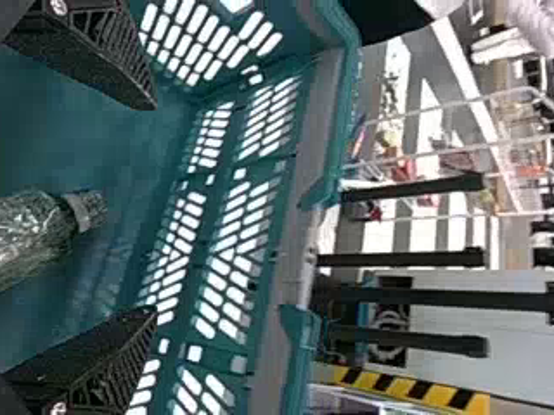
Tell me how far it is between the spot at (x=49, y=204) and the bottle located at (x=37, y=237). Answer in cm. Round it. Around 3 cm.
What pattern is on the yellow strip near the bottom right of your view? It has black diagonal stripes, like hazard tape.
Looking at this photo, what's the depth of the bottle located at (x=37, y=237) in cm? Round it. Around 30 cm.
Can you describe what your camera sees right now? I'm looking into a teal plastic crate with slotted sides, with a clear, crinkly-looking object that resembles a bottle lying in it. Two black gripper fingers reach in from the left edge of the view. Beyond the crate, the room appears turned sideways, with dark bars, a pale floor and assorted clutter.
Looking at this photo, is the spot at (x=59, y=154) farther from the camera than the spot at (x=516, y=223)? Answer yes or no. No.
